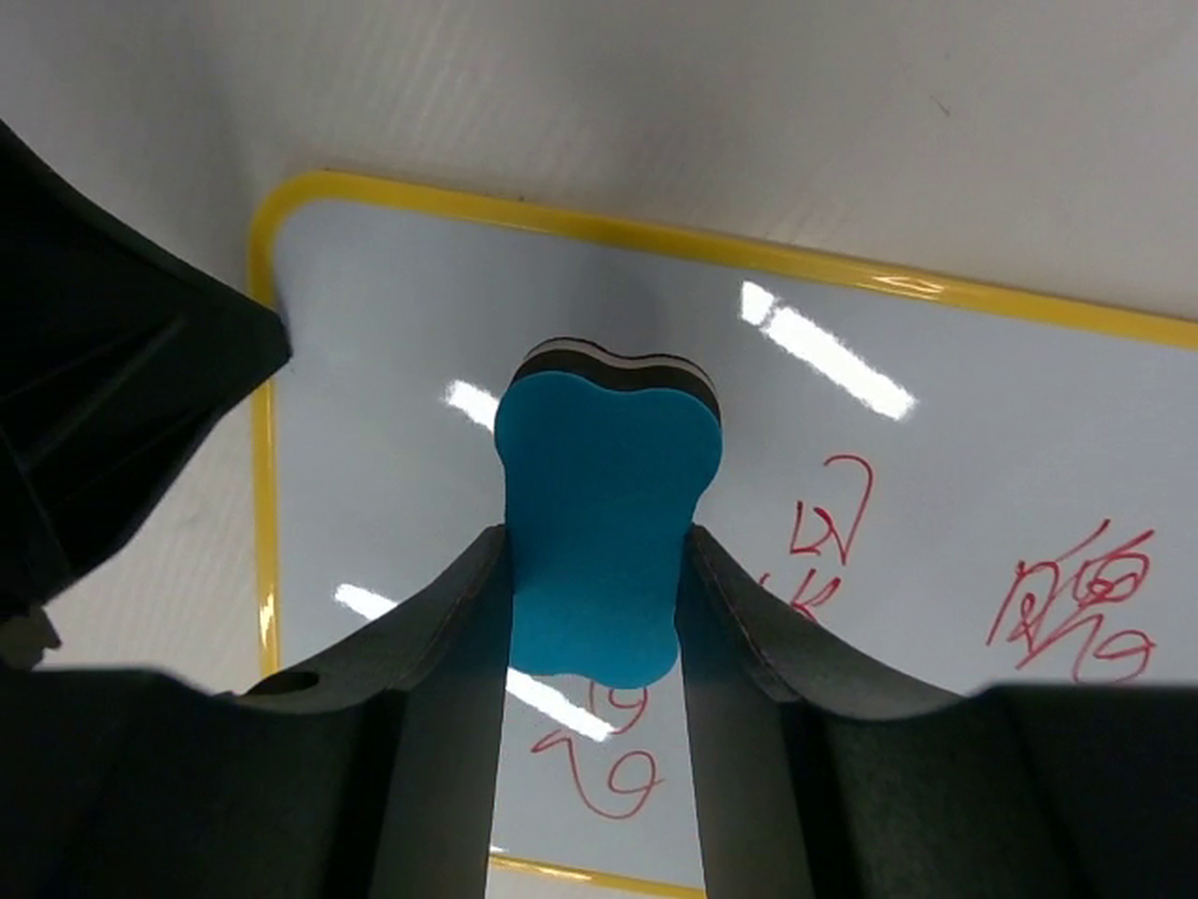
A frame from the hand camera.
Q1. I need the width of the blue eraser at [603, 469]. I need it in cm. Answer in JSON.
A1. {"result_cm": 3.6}

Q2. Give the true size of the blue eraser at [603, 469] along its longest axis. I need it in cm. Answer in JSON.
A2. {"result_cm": 6.9}

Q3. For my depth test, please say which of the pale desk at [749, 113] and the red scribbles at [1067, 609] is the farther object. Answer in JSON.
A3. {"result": "red scribbles"}

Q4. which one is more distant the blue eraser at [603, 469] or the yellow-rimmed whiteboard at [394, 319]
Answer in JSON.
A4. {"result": "yellow-rimmed whiteboard"}

